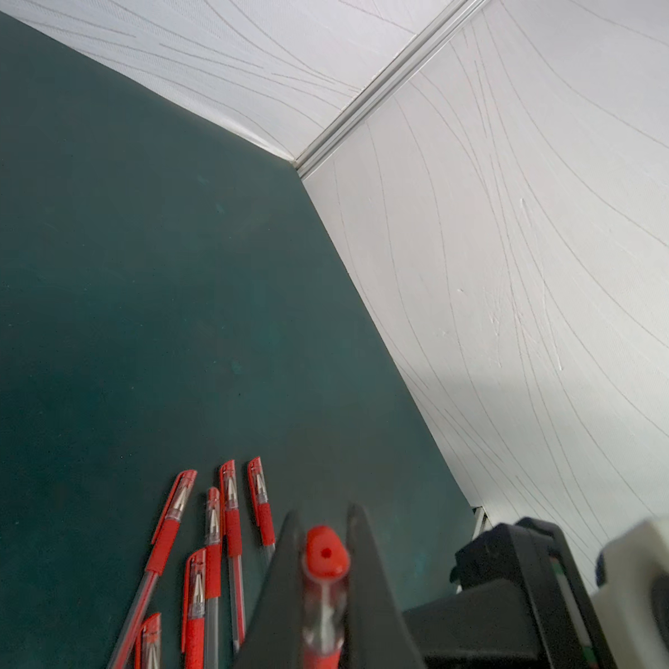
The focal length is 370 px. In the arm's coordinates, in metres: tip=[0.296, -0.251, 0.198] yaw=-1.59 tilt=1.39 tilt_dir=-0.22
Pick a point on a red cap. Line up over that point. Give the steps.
Red cap: pixel (328, 561)
Where the gripper would land: (38, 639)
Gap right in the picture ≈ -0.012 m, ignoring height (the point only appears right of the landing spot because of the viewpoint)
Gap up in the picture ≈ -0.011 m, ignoring height (the point only appears above the landing spot because of the viewpoint)
Picture right, in the arm's axes = (cos(yaw), sin(yaw)) = (cos(-1.59), sin(-1.59)) = (-0.019, -1.000)
Picture up, in the arm's axes = (-sin(yaw), cos(yaw)) = (1.000, -0.019)
Move = gap right × picture right + gap up × picture up = -0.012 × (-0.019, -1.000) + (-0.011) × (1.000, -0.019) = (-0.011, 0.012) m
Goal = tip + move = (0.296, -0.251) + (-0.011, 0.012) = (0.285, -0.239) m
Length of the move = √((-0.011)² + 0.012²) = 0.016 m
Lined up before moving (within 0.02 m)? 0.016 < 0.02, so yes
